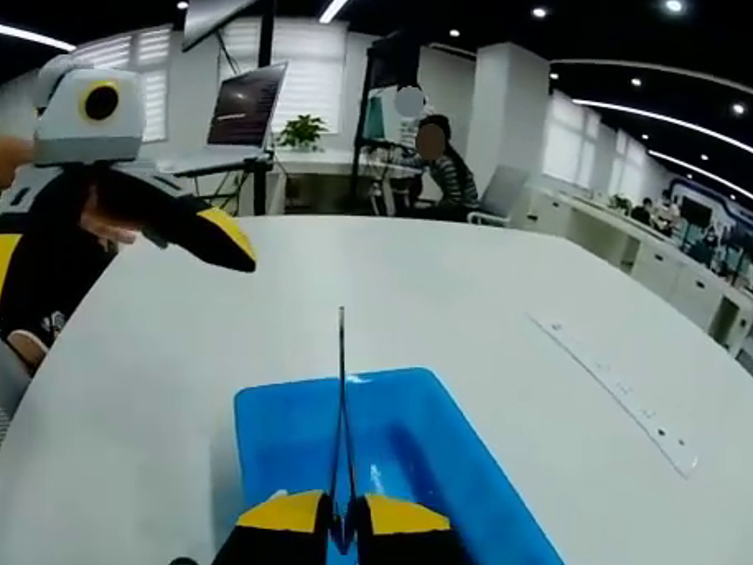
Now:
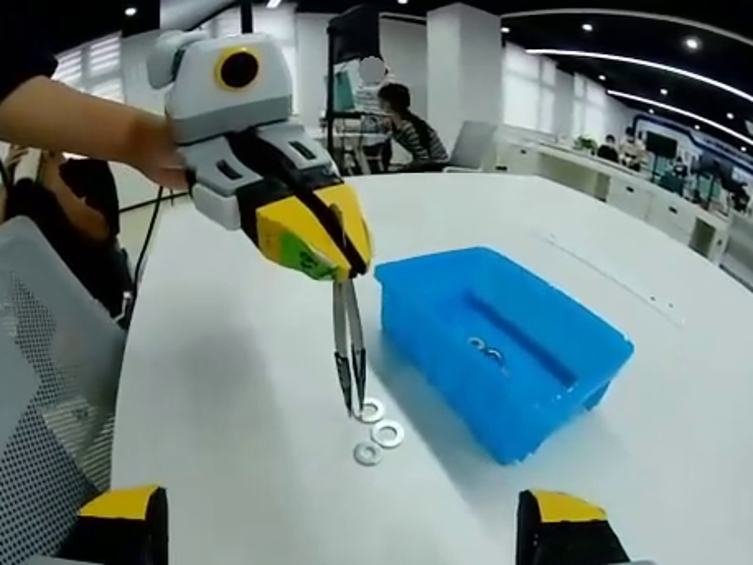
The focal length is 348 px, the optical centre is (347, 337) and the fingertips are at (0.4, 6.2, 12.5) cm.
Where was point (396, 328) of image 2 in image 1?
[246, 475]
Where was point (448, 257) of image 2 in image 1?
[368, 380]
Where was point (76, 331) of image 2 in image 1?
out of view
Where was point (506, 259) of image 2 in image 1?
[446, 392]
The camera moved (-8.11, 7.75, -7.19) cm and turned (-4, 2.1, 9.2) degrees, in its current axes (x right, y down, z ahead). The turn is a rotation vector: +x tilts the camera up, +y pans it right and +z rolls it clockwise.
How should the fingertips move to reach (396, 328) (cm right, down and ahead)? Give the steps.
Match in image 1: (246, 475)
Lens distortion: large, but it mostly cancels out here
Without the rotation = (246, 475) rotated by (4, -2.1, -9.2) degrees = (256, 464)
Parallax in x = 256 − 396 = -140 px
Pixels from centre = 256 − 347 = -91 px
Depth = (focal length × move right − pixels from centre × move ahead) ÷ parallax = (348 × (-8.11) − (-91) × (-7.19)) ÷ (-140) = (-2822.28 − 654.29) ÷ (-140) = -3476.57 ÷ (-140) = 24.8 cm
Right of the camera = (x − centre x) × depth ÷ focal length = (396 − 347) × 24.8 ÷ 348 = 3.5 cm
Down from the camera = (y − centre y) × depth ÷ focal length = (328 − 337) × 24.8 ÷ 348 = -0.6 cm
Offset = (right, down, depth) − fingertips = (3.5, -0.6, 24.8) − (0.4, 6.2, 12.5) = (3.1, -6.8, 12.3) cm
Between the fingers? no
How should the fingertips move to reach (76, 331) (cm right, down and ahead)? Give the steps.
Match in image 1: out of view, so can't triangulate
Depth ≈ 23.3 cm
Right of the camera ≈ -23.2 cm
Down from the camera ≈ -0.5 cm
Offset = (right, down, depth) − fingertips = (-23.2, -0.5, 23.3) − (0.4, 6.2, 12.5) = (-23.6, -6.7, 10.8) cm
Between the fingers? no
